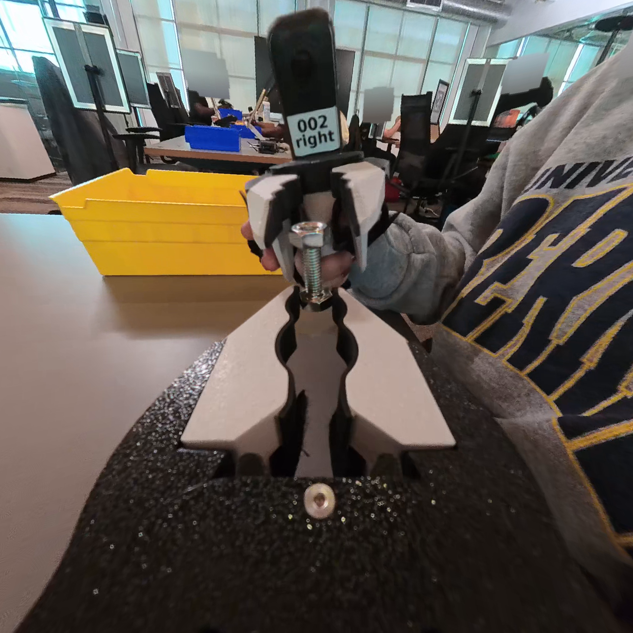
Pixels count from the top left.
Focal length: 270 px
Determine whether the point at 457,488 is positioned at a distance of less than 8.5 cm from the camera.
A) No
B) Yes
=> B
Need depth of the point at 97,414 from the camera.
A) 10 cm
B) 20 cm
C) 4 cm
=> B
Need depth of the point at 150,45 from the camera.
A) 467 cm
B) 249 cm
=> A
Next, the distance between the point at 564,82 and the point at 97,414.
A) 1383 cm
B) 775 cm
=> B
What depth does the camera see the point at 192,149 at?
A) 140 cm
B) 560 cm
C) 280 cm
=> A
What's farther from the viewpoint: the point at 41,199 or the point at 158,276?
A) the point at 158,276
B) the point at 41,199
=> B
